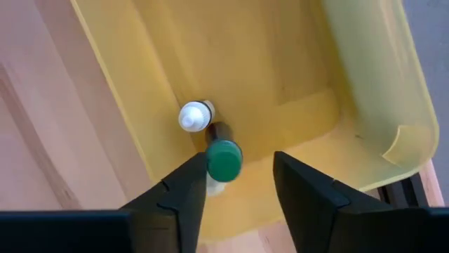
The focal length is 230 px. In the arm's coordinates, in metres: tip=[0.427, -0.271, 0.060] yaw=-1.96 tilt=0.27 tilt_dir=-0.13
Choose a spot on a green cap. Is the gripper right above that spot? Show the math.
Green cap: at (224, 161)
Where the gripper would land: (244, 165)
Error right in the image ≈ -0.009 m
Error up in the image ≈ 0.003 m
Image right, in the arm's axes = (cos(yaw), sin(yaw)) = (cos(-1.96), sin(-1.96)) = (-0.379, -0.925)
Image up, in the arm's axes = (-sin(yaw), cos(yaw)) = (0.925, -0.379)
Move = error right · image right + error up · image up = -0.009 · (-0.379, -0.925) + 0.003 · (0.925, -0.379) = (0.006, 0.007) m
New position = tip + move = (0.427, -0.271) + (0.006, 0.007) = (0.433, -0.264) m
Length of the move = √(0.006² + 0.007²) = 0.009 m
Lined up (within 0.02 m)? 0.009 < 0.02, so yes
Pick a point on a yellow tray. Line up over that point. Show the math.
Yellow tray: at (365, 77)
Where the gripper would land: (244, 165)
Error right in the image ≈ 0.069 m
Error up in the image ≈ 0.045 m
Image right, in the arm's axes = (cos(yaw), sin(yaw)) = (cos(-1.96), sin(-1.96)) = (-0.379, -0.925)
Image up, in the arm's axes = (-sin(yaw), cos(yaw)) = (0.925, -0.379)
Move = error right · image right + error up · image up = 0.069 · (-0.379, -0.925) + 0.045 · (0.925, -0.379) = (0.015, -0.081) m
New position = tip + move = (0.427, -0.271) + (0.015, -0.081) = (0.442, -0.352) m
Length of the move = √(0.015² + (-0.081)²) = 0.082 m
Lined up before moving (within 0.02 m)? 0.082 ≥ 0.02, so no
